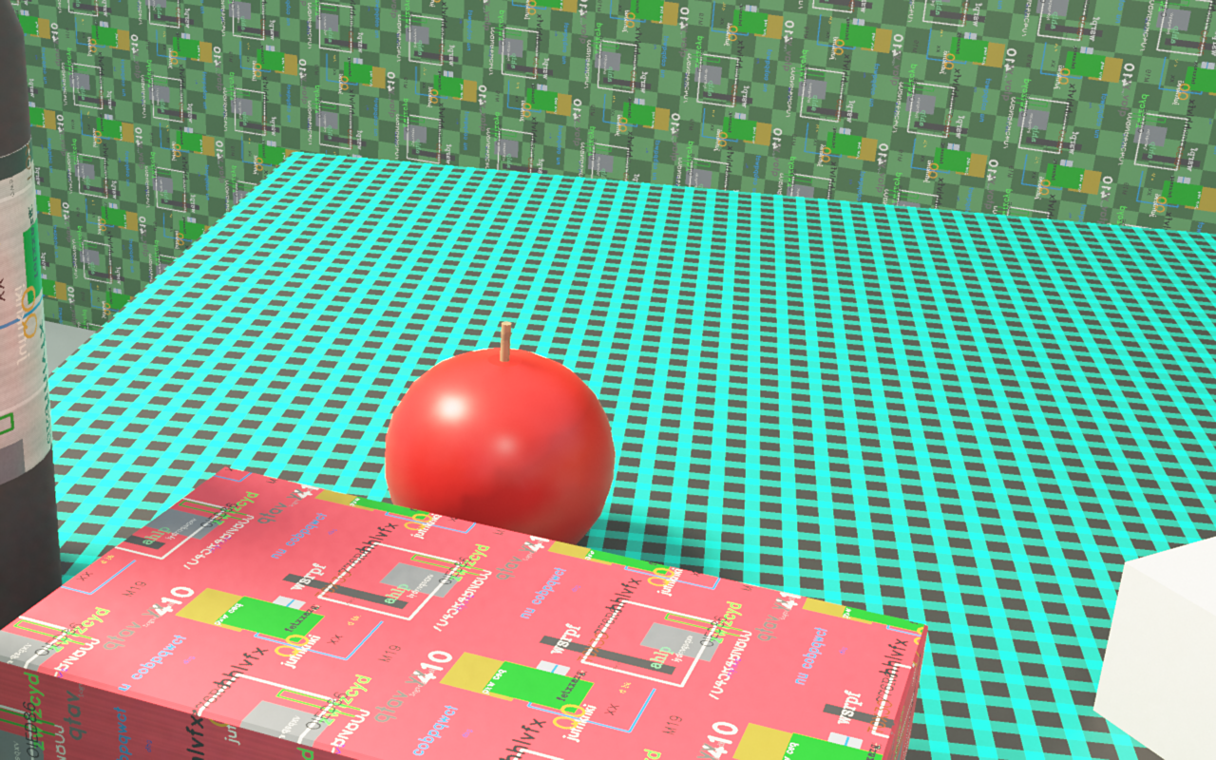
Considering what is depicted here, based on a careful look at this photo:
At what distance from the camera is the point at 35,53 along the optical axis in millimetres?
2868

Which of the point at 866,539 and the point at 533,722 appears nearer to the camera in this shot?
the point at 533,722

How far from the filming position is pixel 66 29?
9.281 feet

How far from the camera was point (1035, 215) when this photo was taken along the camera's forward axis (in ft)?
7.812

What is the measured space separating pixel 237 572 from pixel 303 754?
0.064 m

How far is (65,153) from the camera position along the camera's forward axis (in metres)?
2.920

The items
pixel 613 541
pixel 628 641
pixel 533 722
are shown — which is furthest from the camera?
pixel 613 541

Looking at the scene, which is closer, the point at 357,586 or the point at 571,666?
the point at 571,666

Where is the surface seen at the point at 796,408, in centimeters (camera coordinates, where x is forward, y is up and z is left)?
(54.5, -0.9, -6.3)

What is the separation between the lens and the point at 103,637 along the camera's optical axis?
0.318 meters

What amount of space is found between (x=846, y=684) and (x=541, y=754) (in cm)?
6.6

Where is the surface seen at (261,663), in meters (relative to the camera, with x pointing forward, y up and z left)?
(0.313, -0.055, 0.067)

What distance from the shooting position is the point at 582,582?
350mm

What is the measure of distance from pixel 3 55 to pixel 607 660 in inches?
7.06

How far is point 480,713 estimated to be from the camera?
0.992 ft

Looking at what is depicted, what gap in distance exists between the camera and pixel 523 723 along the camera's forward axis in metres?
0.300

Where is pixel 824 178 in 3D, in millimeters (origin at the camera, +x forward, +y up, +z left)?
(2468, 308, -330)

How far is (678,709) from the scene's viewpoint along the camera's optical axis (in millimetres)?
308

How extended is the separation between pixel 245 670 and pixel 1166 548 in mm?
279

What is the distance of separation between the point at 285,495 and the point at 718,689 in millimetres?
121

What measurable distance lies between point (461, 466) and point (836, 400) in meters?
0.193

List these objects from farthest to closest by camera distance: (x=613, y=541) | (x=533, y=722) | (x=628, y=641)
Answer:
1. (x=613, y=541)
2. (x=628, y=641)
3. (x=533, y=722)
